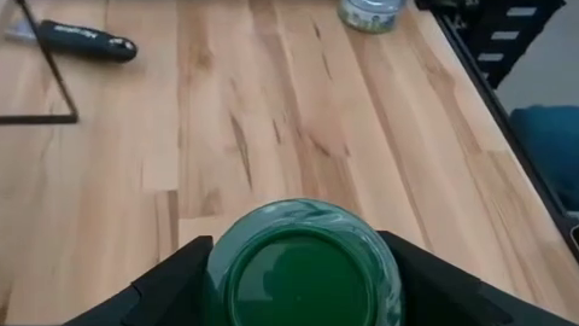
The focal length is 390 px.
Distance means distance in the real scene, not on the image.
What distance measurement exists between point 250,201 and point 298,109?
136 mm

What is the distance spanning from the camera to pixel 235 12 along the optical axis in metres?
0.551

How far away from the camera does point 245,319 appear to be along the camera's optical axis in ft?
0.247

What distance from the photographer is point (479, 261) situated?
14.44 inches

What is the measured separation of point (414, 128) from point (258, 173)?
0.627 ft

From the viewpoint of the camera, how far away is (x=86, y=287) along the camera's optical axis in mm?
298

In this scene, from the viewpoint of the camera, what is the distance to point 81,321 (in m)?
0.057

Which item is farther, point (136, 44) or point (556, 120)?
point (556, 120)

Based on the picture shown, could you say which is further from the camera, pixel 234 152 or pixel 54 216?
pixel 234 152

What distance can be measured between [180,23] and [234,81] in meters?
0.131

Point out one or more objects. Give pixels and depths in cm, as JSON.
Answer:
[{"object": "green lid", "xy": [303, 291], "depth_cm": 7.7}, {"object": "long dark packet", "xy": [85, 44], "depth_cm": 43.8}]

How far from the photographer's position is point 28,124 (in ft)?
1.272

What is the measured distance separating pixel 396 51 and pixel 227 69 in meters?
0.230

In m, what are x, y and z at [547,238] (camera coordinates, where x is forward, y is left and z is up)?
(0.392, -0.247, -0.073)

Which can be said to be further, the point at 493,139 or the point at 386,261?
the point at 493,139

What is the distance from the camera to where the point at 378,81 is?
50.2cm

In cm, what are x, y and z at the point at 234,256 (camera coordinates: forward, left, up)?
(8.1, 1.2, -2.0)

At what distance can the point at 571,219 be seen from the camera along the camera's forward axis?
397 millimetres
